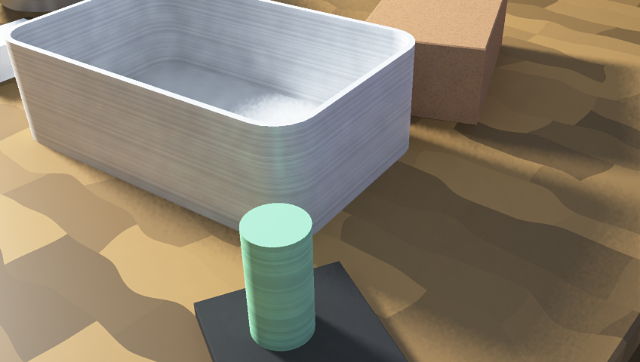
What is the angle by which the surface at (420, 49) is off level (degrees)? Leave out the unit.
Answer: 90
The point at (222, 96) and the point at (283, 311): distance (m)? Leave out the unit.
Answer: 0.243
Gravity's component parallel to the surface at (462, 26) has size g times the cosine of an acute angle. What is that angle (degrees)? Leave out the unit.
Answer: 90
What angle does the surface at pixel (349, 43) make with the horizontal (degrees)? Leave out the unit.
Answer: 90
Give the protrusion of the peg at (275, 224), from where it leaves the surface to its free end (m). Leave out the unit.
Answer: 0.053
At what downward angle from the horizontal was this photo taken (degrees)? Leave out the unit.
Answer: 34
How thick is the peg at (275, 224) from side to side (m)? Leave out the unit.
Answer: 0.027
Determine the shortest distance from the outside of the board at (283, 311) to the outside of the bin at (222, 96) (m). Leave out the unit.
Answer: 0.030
